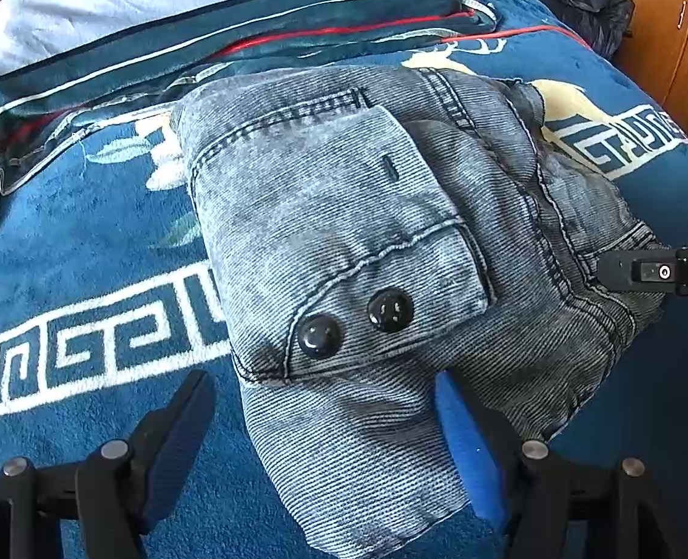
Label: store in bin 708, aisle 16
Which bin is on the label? The label says bin 708.
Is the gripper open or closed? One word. Open
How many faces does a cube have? A cube has six faces.
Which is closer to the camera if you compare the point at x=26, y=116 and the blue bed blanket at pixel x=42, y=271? The blue bed blanket at pixel x=42, y=271.
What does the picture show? A folded grey denim garment lies on a blue patterned blanket, with a gripper's two jaws in front of it.
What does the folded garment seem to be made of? Denim fabric
